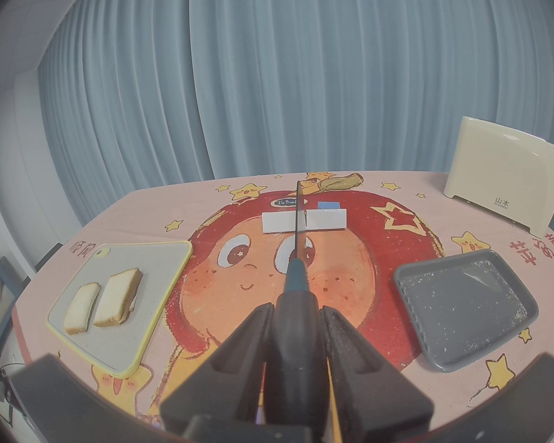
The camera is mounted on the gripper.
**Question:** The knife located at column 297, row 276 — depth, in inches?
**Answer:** 3.5 in

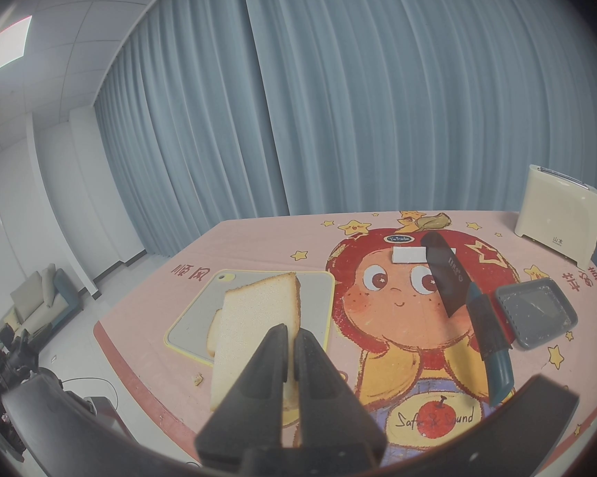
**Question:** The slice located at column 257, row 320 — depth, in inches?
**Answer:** 3.8 in

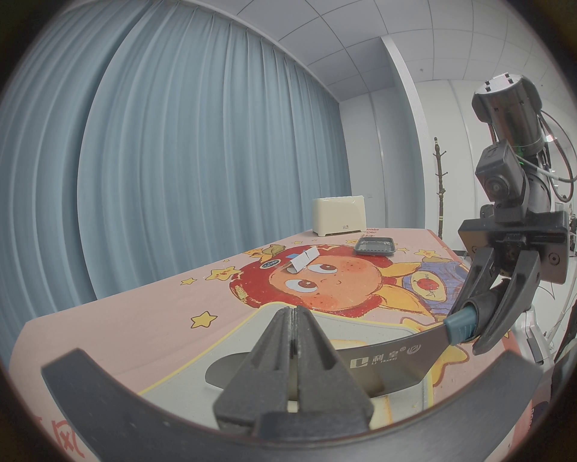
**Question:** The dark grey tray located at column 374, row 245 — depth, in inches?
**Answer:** 16.1 in

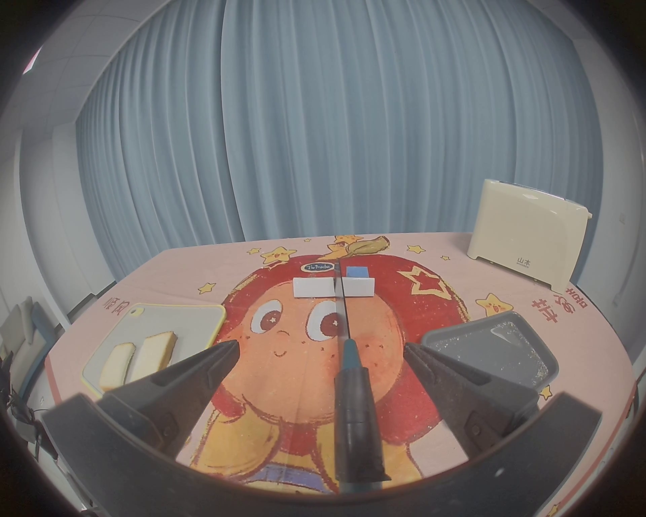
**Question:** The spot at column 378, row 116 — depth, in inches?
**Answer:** 25.1 in

